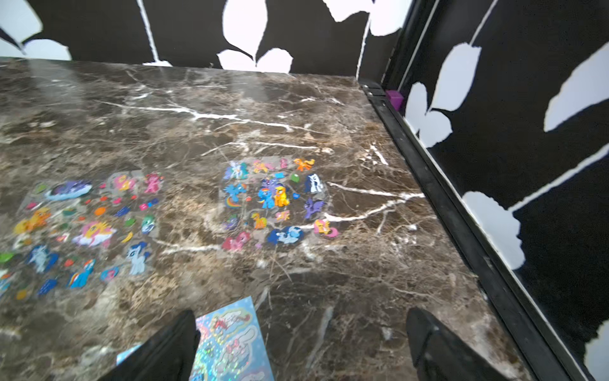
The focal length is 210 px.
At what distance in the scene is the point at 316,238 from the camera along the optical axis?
20.3 cm

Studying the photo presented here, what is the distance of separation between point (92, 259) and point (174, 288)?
0.072 m

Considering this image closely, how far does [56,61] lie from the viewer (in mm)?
339

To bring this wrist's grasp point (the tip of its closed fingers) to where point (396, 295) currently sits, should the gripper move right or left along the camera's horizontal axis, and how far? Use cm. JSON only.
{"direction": "right", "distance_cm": 8.0}

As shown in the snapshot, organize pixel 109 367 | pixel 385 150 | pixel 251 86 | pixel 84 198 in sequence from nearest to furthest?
pixel 109 367 < pixel 84 198 < pixel 385 150 < pixel 251 86

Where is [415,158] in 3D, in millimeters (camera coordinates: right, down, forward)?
(162, -49, 303)

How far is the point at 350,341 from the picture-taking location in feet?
0.513

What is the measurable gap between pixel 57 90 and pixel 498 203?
1.987 ft

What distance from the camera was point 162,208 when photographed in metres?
0.204

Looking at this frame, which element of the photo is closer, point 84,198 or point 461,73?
point 84,198

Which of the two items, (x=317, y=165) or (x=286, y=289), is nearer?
(x=286, y=289)

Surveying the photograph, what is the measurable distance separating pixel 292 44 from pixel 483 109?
315mm

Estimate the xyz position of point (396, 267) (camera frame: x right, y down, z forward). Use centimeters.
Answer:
(8.7, 6.1, 19.5)

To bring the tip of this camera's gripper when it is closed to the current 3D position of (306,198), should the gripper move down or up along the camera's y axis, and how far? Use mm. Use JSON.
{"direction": "up", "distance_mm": 48}

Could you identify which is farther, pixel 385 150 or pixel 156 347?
pixel 385 150

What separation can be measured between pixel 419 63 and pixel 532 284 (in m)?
0.352

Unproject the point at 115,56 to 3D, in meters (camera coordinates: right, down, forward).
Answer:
(-0.321, -0.224, 0.367)

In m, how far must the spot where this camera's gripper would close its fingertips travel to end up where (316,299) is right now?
0.081

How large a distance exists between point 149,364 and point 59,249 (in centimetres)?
18.4

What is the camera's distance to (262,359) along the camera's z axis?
5.66 inches

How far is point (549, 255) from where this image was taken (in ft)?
0.732

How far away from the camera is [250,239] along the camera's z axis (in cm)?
19.6

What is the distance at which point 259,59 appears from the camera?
1.298 ft

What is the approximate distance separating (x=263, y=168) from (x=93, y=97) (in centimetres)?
26.5

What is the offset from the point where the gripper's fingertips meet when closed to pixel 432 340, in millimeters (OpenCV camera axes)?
(47, -2, -18)

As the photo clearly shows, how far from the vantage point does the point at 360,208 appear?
0.760ft

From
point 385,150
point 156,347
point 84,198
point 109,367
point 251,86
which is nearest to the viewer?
point 156,347
